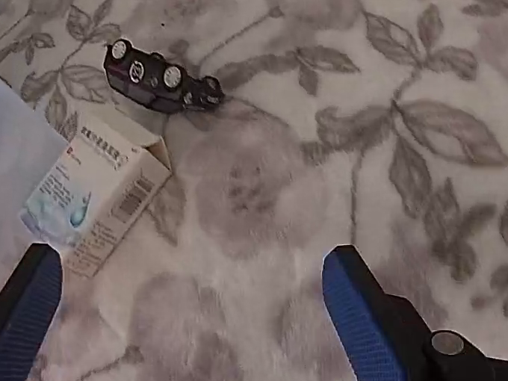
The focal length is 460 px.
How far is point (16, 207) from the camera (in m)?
0.23
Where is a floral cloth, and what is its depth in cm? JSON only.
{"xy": [488, 104], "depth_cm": 17.8}
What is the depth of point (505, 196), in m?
0.16
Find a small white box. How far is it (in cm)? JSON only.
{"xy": [114, 166], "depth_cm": 21.3}
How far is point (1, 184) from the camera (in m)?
0.22
